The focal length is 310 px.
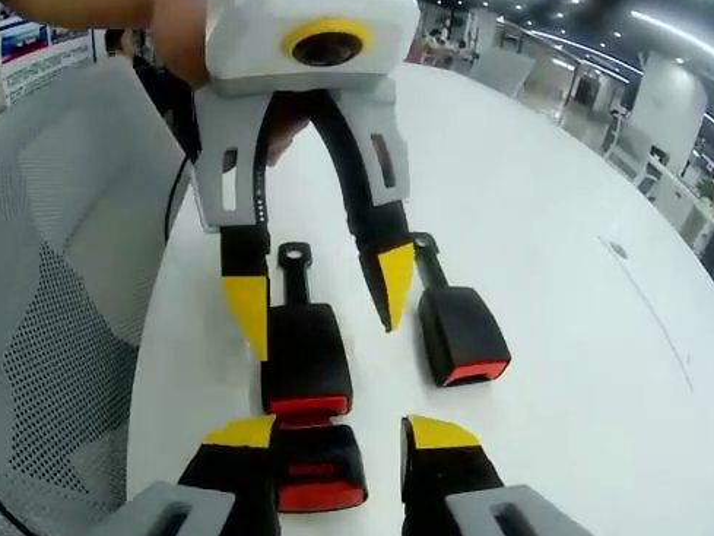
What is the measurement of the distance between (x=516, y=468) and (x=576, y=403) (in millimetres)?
90

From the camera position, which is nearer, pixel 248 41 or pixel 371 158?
pixel 248 41

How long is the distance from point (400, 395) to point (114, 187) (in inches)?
12.09

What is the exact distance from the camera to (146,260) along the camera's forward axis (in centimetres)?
24.1

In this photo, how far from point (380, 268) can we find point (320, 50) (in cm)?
10.5

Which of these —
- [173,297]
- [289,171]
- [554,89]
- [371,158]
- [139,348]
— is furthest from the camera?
[554,89]

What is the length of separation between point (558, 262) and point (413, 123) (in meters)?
0.413

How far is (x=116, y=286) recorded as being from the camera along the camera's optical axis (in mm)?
196

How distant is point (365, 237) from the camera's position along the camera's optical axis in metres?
0.154

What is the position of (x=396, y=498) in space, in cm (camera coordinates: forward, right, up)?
(14.1, 2.6, -13.1)

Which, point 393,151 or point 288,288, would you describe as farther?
point 288,288

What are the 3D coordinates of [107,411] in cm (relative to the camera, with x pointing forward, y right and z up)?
(14.5, -17.1, -9.7)

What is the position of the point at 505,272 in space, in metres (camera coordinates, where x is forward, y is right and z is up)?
(0.301, 0.157, -0.002)

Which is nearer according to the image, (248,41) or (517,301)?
(248,41)

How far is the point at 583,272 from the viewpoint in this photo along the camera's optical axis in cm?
33.5

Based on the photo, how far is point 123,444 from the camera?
0.141 meters

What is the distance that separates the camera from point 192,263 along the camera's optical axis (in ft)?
0.810

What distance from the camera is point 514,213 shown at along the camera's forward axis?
39.7 centimetres

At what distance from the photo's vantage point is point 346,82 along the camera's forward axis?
0.122 metres

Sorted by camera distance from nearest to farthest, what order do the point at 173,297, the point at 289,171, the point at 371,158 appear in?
the point at 371,158 < the point at 173,297 < the point at 289,171

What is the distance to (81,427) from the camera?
119mm

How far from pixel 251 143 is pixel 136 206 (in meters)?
0.213

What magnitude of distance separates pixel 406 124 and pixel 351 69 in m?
0.529
